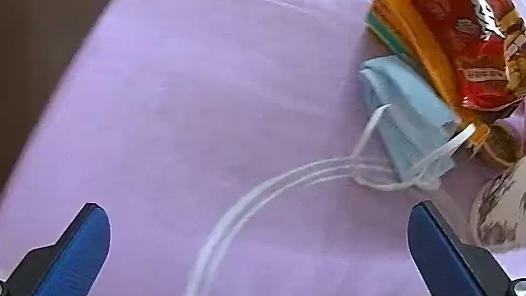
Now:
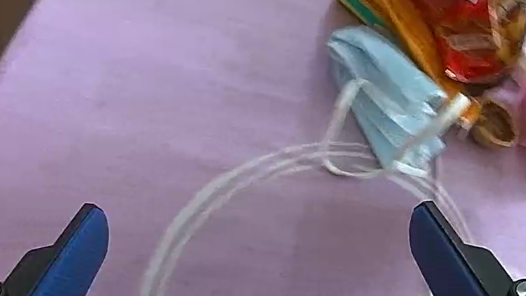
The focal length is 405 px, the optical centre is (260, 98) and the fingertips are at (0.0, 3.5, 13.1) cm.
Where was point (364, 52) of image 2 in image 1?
[391, 81]
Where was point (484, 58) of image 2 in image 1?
[496, 89]
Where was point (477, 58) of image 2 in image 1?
[490, 89]
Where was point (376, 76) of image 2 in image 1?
[400, 102]
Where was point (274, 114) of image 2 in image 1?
[310, 129]
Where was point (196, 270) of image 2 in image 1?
[241, 258]
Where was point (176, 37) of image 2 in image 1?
[226, 56]
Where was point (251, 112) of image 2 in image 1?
[291, 126]
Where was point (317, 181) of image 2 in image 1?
[345, 190]
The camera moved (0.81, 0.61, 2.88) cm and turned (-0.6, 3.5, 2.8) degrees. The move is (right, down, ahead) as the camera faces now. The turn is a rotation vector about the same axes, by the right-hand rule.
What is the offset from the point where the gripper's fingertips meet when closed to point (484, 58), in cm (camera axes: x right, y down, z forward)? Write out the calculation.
Match in image 1: (496, 89)
Lens distortion: too large to triangulate
Depth by eye: about 18.1 cm
Right of the camera: about 11.3 cm
Down from the camera: about -2.0 cm
Offset = (right, down, depth) - fingertips = (11.3, -2.0, 18.1) - (0.0, 3.5, 13.1) = (11.3, -5.5, 5.0) cm
Would the fingertips close on that exact spot? no
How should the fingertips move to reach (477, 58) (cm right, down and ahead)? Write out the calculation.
Match in image 1: (490, 89)
Lens distortion: too large to triangulate
Depth by eye: about 18.2 cm
Right of the camera: about 10.9 cm
Down from the camera: about -2.0 cm
Offset = (right, down, depth) - fingertips = (10.9, -2.0, 18.2) - (0.0, 3.5, 13.1) = (10.9, -5.5, 5.1) cm
Would the fingertips close on that exact spot? no
